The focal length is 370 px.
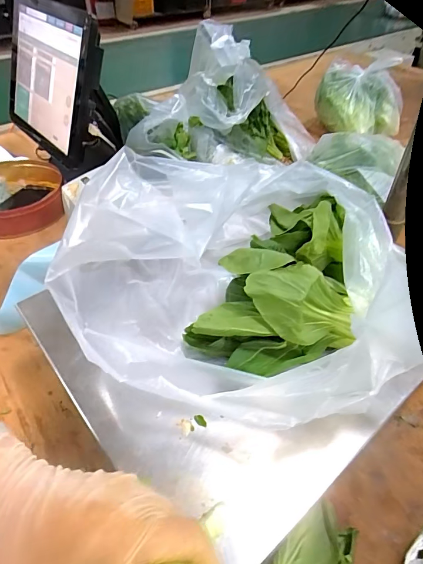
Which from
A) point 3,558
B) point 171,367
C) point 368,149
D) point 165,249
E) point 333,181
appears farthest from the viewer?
point 368,149

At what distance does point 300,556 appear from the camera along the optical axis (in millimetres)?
371

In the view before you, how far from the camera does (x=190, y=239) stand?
40.1cm

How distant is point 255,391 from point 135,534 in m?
0.17

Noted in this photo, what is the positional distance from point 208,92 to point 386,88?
520 mm

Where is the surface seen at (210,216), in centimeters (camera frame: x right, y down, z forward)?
(-0.1, -7.5, 42.4)

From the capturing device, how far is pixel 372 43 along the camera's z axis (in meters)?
1.94

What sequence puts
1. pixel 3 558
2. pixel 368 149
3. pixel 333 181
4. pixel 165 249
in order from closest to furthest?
pixel 3 558
pixel 165 249
pixel 333 181
pixel 368 149

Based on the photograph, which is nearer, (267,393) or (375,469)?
(267,393)

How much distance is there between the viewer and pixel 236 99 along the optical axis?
84.0cm

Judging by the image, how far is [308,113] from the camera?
1354 millimetres

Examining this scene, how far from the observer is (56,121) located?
844mm

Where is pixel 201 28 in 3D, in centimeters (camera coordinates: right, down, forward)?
(-2.9, -71.2, 104.3)

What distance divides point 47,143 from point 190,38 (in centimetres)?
142.3

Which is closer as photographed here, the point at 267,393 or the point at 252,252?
the point at 267,393

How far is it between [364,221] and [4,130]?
1.27m

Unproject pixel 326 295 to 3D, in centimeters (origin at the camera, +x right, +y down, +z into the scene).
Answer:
(12.5, 1.5, 39.7)

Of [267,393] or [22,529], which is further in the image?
[267,393]

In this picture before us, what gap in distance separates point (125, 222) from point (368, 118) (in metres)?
0.90

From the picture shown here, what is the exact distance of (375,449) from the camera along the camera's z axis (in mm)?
484

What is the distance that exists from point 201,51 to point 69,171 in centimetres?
59.4

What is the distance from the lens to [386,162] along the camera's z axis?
30.57 inches

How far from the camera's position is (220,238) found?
0.58m
